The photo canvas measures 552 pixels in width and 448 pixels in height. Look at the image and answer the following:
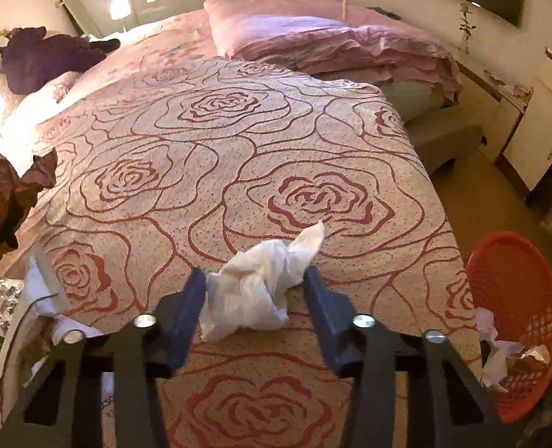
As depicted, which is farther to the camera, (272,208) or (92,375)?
(272,208)

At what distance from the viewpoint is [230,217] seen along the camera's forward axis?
6.20 inches

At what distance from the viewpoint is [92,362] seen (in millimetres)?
54

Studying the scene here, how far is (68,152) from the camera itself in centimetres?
20.6

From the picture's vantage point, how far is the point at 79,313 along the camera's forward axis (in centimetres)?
11.7

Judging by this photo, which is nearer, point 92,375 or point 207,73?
point 92,375

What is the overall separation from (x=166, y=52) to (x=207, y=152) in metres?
0.91

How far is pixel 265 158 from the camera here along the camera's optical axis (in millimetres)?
186

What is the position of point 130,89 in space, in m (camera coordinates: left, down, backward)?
(0.230, -0.217, -0.312)

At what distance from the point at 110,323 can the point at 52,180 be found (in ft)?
0.41

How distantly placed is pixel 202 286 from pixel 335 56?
64.9 centimetres

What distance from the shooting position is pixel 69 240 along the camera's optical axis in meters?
0.14

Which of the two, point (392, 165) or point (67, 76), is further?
point (67, 76)

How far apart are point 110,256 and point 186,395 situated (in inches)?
4.02

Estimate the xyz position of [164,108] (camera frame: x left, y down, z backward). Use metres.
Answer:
(0.122, -0.127, -0.237)

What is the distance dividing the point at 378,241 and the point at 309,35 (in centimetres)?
58.4

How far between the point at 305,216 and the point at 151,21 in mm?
3709

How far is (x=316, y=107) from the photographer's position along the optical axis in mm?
228

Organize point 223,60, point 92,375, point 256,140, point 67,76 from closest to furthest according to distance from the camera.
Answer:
1. point 92,375
2. point 256,140
3. point 223,60
4. point 67,76

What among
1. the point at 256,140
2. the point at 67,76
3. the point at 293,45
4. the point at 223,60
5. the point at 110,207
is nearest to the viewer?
the point at 110,207

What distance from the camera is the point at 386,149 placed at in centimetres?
19.2

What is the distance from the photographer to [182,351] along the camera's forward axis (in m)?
0.07

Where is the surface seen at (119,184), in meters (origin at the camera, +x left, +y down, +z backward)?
(0.128, -0.032, -0.175)
